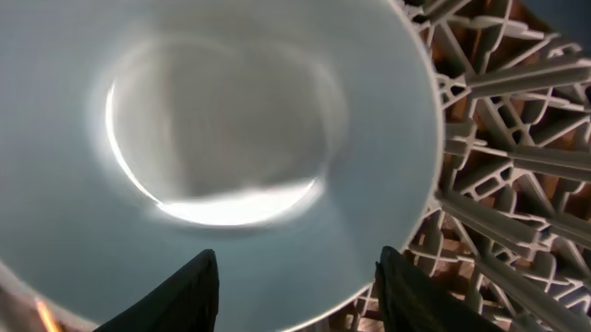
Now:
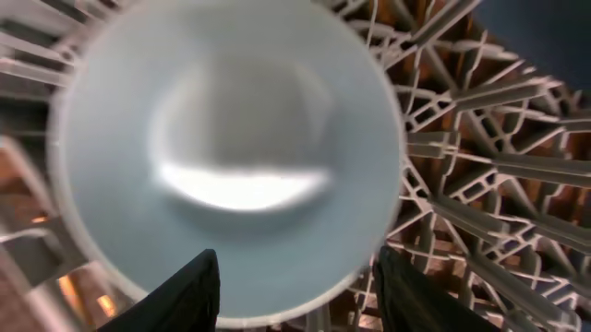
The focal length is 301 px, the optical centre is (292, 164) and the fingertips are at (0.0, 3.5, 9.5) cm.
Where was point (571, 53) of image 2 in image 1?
out of view
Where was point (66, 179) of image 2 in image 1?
out of view
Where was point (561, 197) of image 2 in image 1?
[581, 194]
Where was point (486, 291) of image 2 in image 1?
[494, 293]
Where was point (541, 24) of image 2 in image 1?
out of view
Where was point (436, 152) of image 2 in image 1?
[461, 149]
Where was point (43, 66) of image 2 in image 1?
out of view
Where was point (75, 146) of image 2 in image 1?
out of view
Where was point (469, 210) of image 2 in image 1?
[481, 208]
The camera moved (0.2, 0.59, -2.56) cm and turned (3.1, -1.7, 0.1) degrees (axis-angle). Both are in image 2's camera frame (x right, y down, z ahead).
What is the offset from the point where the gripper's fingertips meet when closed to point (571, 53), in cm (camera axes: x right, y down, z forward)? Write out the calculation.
Same point in image 1: out of view, so can't triangulate
Estimated depth ≈ 12.5 cm
Right of the camera = (x − centre x) × depth ÷ focal length = (571 − 292) × 12.5 ÷ 301 = 11.6 cm
Down from the camera = (y − centre y) × depth ÷ focal length = (53 − 164) × 12.5 ÷ 301 = -4.6 cm
Offset = (right, down, depth) − fingertips = (11.6, -4.6, 12.5) − (0.0, 3.5, 9.5) = (11.6, -8.1, 3.0) cm
Between the fingers? no
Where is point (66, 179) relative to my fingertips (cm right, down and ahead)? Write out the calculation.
Same point in image 1: out of view, so can't triangulate
Estimated depth ≈ 10.9 cm
Right of the camera = (x − centre x) × depth ÷ focal length = (66 − 292) × 10.9 ÷ 301 = -8.2 cm
Down from the camera = (y − centre y) × depth ÷ focal length = (179 − 164) × 10.9 ÷ 301 = 0.5 cm
Offset = (right, down, depth) − fingertips = (-8.2, 0.5, 10.9) − (0.0, 3.5, 9.5) = (-8.2, -3.0, 1.4) cm
Between the fingers? no
